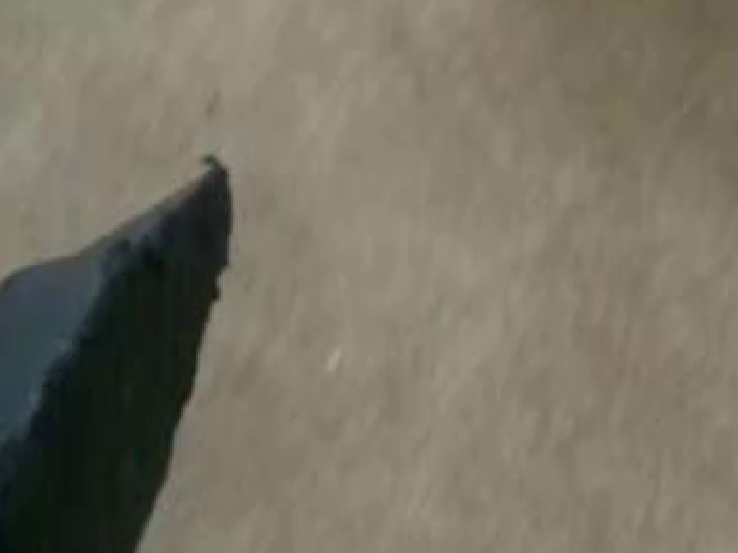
the depth at pixel (325, 315), in millimeters?

478 millimetres

how about pixel (508, 6), is it farther than 280 millimetres from the camera

yes

In three-dimensional space, how far apart are pixel (325, 315) and pixel (6, 4), in millimeters?

201 millimetres

Pixel (649, 153) vs pixel (6, 4), which is nearer the lens?

pixel (6, 4)

